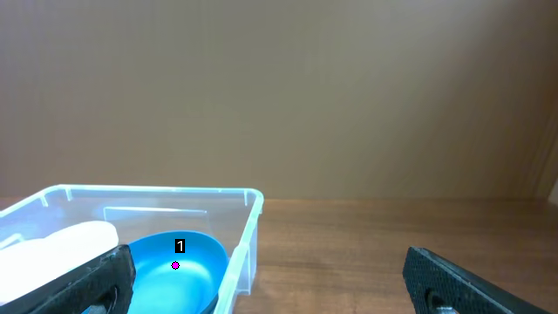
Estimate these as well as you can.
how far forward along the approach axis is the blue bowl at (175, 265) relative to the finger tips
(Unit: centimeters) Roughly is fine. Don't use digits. Twenty-five centimetres
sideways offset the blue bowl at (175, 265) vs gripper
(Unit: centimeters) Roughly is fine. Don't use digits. Left: sixteen centimetres
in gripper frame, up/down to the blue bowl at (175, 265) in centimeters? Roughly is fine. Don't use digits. Down: twenty-six centimetres
